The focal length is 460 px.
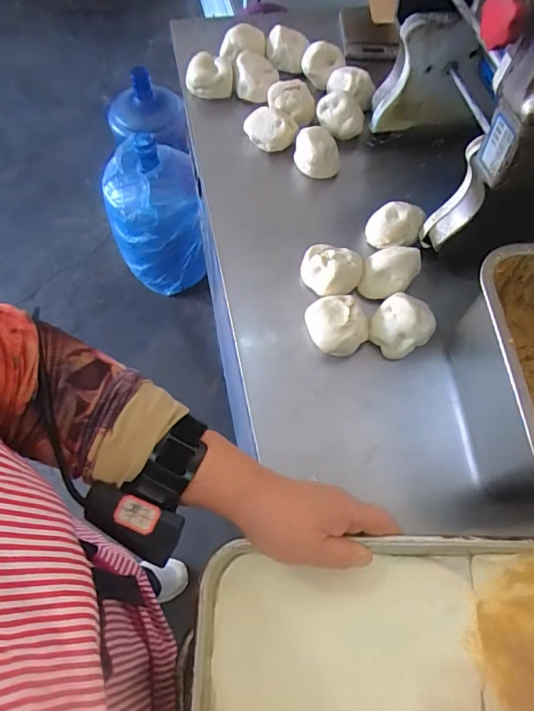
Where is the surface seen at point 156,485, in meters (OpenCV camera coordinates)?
(-0.080, 0.094, 0.334)

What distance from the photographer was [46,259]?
1.64 m

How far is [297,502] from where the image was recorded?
333mm

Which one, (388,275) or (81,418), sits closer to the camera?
(81,418)

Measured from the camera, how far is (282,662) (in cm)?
34.1

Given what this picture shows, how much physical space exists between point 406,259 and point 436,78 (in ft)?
0.98

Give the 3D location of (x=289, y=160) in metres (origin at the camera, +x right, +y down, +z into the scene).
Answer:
(0.037, -0.312, 0.738)

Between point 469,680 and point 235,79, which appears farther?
point 235,79

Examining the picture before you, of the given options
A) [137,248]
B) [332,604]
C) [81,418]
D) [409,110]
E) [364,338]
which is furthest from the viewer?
[137,248]

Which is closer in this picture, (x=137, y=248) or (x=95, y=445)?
(x=95, y=445)

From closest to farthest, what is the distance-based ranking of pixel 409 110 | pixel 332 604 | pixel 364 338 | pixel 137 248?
1. pixel 332 604
2. pixel 364 338
3. pixel 409 110
4. pixel 137 248

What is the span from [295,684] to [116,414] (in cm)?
23.5

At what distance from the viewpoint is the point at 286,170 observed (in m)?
0.76

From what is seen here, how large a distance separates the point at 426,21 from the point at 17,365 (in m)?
0.65

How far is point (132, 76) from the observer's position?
51.39 inches

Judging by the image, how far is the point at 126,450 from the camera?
323 mm

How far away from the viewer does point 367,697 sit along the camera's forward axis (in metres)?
0.33

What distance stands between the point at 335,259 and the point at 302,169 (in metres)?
0.21

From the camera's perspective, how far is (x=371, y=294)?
2.084 feet

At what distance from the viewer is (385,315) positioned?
1.920 ft

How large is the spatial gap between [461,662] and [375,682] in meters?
0.07

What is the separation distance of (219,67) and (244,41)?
0.06 meters

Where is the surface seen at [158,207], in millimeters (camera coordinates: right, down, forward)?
(-286, -389, 1215)
